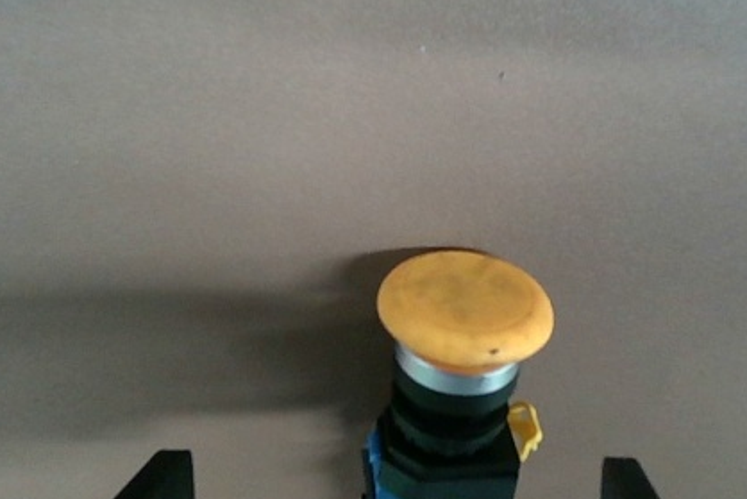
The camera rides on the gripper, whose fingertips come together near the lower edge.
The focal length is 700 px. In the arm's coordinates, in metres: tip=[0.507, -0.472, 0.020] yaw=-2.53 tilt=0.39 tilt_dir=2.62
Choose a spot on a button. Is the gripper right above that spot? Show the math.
Button: pixel (451, 428)
Spot straight below the gripper: (398, 495)
Error right in the picture ≈ 0.012 m
Error up in the picture ≈ 0.019 m
Picture right, in the arm's axes = (cos(yaw), sin(yaw)) = (cos(-2.53), sin(-2.53)) = (-0.819, -0.574)
Picture up, in the arm's axes = (-sin(yaw), cos(yaw)) = (0.574, -0.819)
Move = error right × picture right + error up × picture up = 0.012 × (-0.819, -0.574) + 0.019 × (0.574, -0.819) = (0.001, -0.022) m
New position = tip + move = (0.507, -0.472) + (0.001, -0.022) = (0.508, -0.494) m
Distance to move = √(0.001² + (-0.022)²) = 0.022 m
Lined up (within 0.02 m)? 0.022 ≥ 0.02, so no
